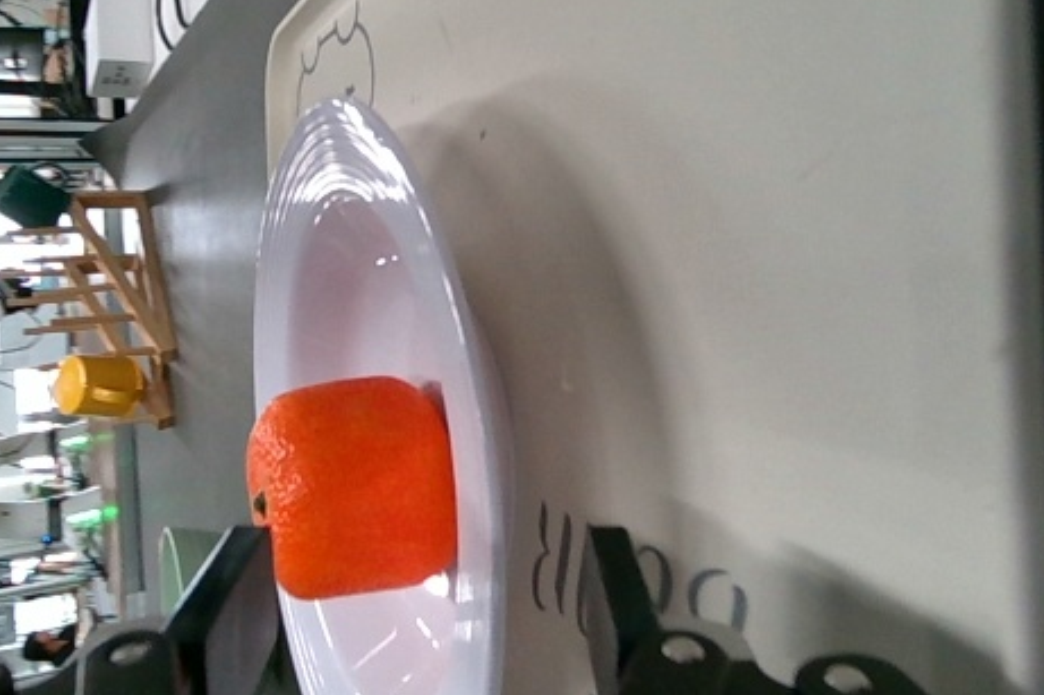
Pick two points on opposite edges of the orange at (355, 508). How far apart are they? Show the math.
Real size ≈ 6.1 cm
Edges: (337, 380), (367, 591)
Apparent size = √((367 − 337)² + (591 − 380)²) = 213 px
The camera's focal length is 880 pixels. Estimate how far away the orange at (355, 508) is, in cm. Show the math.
Depth = focal length × real size ÷ apparent size = 880 × 6.1 ÷ 213 = 25.2 cm
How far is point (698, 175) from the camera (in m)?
0.169
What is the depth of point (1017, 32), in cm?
11.4
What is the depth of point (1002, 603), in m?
0.117
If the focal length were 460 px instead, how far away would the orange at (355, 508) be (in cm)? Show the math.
Depth = focal length × real size ÷ apparent size = 460 × 6.1 ÷ 213 = 13.2 cm
